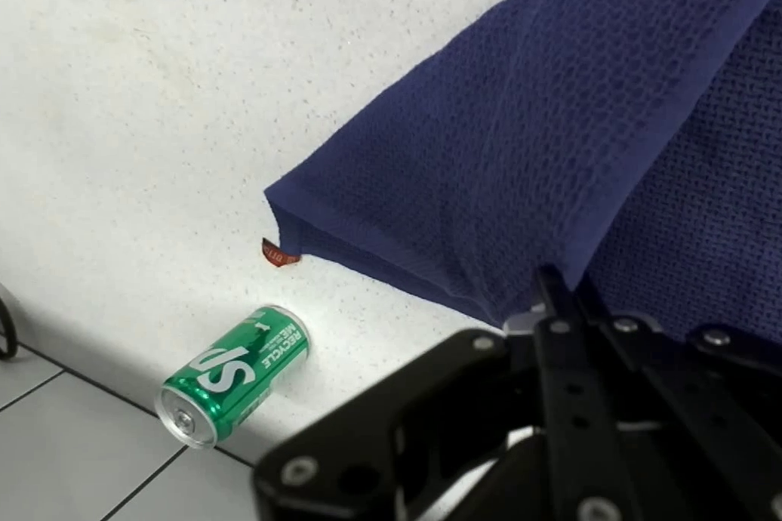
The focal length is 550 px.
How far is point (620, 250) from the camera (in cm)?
29.7
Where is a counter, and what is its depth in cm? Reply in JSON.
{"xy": [125, 174], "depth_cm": 45.6}
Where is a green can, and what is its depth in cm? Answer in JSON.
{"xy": [237, 377], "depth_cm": 38.4}
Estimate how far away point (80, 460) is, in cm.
55.6
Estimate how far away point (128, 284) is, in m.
0.524
